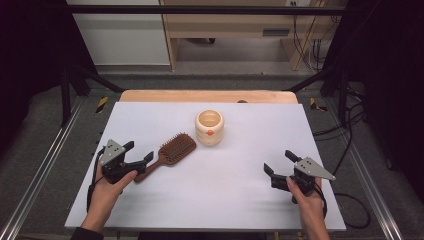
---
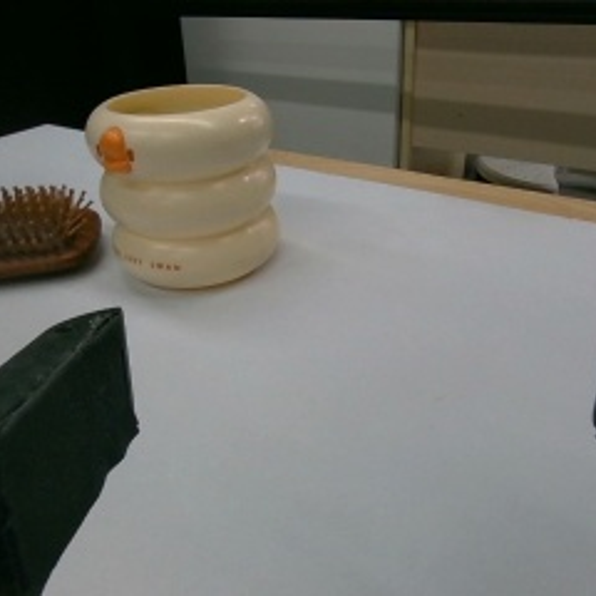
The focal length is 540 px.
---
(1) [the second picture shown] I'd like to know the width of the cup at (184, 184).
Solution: ~3.9 inches
